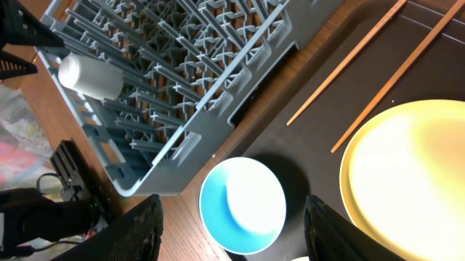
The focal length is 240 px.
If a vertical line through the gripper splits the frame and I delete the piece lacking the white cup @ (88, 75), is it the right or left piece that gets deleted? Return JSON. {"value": "right"}
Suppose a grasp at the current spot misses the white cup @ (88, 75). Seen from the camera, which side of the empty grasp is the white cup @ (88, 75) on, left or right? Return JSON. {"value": "left"}
